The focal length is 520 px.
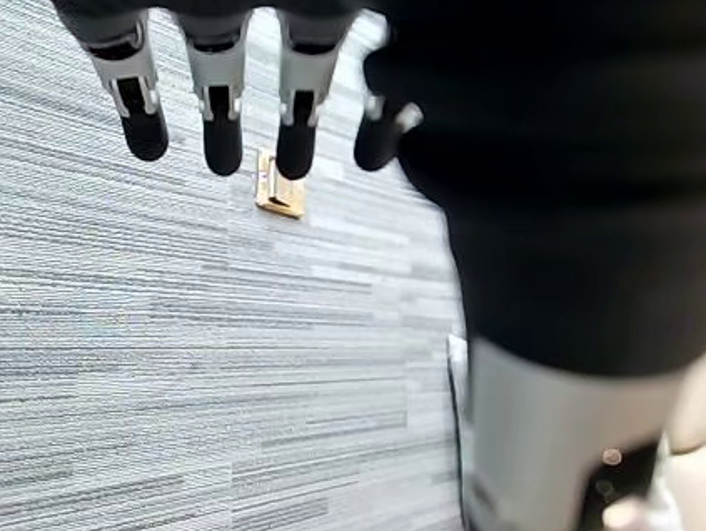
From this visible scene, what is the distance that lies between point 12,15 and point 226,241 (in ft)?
1.279

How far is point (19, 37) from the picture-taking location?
58.4cm

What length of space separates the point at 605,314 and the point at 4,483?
26.47 inches

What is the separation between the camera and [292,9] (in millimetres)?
84

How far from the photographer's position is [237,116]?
17.4cm

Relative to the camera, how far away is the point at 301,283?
0.884m

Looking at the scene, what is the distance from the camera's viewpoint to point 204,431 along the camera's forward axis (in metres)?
0.727

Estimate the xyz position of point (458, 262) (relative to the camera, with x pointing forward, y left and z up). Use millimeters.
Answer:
(62, -12, 0)

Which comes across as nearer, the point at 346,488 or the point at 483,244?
the point at 483,244

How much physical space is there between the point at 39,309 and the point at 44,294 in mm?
18

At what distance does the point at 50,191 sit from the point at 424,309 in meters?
0.772

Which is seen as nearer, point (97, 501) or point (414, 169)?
point (414, 169)

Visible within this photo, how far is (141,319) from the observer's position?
2.196 feet

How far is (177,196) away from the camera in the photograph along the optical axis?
2.376 feet

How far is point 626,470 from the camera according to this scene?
0.058 m

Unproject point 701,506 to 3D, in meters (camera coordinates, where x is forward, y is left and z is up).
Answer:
(1.153, -0.705, -0.491)

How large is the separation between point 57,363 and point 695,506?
48.62 inches

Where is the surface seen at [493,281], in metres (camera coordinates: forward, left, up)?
(0.057, -0.015, -0.002)

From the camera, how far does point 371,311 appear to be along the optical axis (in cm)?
101.2

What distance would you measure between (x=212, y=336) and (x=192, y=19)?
70.4 centimetres

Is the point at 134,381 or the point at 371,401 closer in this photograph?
the point at 134,381

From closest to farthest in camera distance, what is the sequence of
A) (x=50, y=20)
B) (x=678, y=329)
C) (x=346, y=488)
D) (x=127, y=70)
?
(x=678, y=329)
(x=127, y=70)
(x=50, y=20)
(x=346, y=488)

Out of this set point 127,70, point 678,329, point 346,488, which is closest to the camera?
point 678,329
